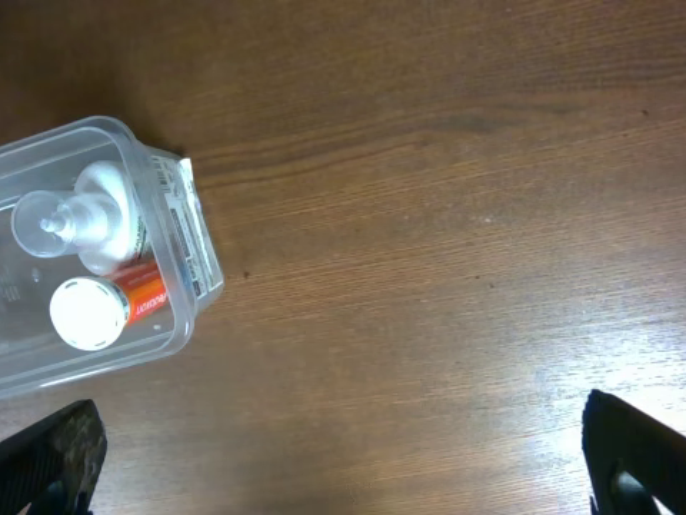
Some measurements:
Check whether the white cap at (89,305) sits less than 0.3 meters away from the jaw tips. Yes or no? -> Yes
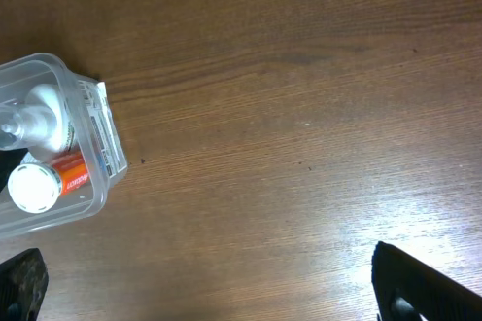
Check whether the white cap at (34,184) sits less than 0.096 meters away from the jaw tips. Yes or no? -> No
